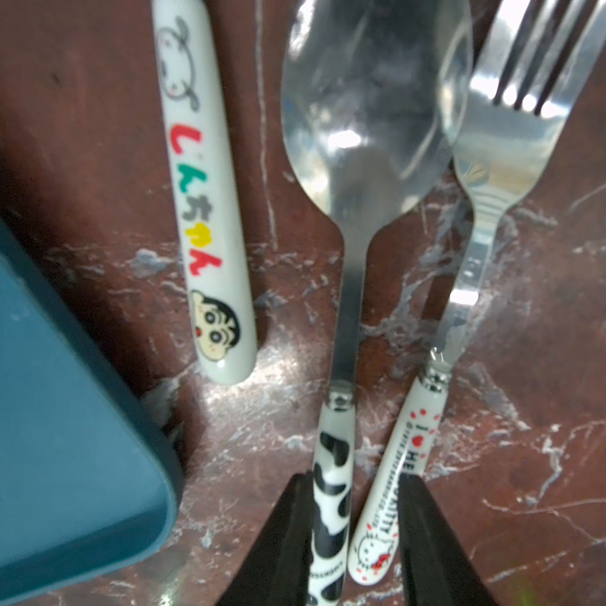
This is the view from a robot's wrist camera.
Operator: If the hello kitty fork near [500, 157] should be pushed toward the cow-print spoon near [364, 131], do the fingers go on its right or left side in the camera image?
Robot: Right
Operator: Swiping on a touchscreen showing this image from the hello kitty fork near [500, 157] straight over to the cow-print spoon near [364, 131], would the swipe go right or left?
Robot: Left
